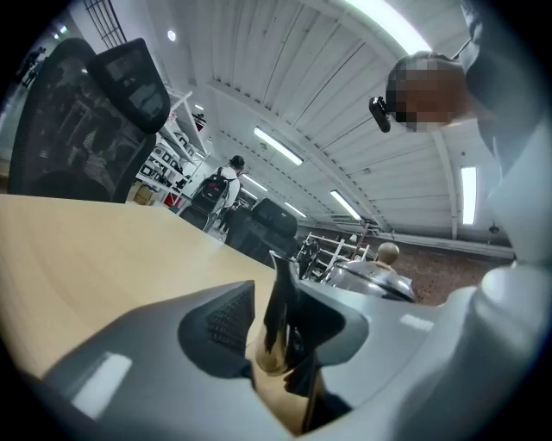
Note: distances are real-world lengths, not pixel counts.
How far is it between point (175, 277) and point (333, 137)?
2.03 metres

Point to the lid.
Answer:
[373, 277]

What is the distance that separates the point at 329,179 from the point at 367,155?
0.98 m

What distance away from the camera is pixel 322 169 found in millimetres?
2177

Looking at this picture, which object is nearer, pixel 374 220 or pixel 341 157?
pixel 341 157

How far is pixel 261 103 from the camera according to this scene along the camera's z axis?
1.51 meters

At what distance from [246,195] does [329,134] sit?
290.7 cm

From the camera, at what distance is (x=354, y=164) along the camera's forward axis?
1.67 m

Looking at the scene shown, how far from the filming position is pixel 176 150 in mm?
1797

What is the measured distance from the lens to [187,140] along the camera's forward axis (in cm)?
163.5

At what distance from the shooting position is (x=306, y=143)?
5.774 feet

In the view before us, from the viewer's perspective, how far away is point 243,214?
643mm

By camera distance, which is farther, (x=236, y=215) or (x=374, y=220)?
(x=374, y=220)

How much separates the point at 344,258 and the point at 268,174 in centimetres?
285.3

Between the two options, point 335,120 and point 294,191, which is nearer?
point 335,120

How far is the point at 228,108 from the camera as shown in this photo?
187.9 cm

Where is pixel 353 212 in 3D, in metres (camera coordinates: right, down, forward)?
(1.601, -0.196, 2.373)

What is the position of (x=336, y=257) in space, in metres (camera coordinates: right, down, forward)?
(1.517, 0.837, 2.880)

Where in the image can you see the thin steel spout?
(281, 288)
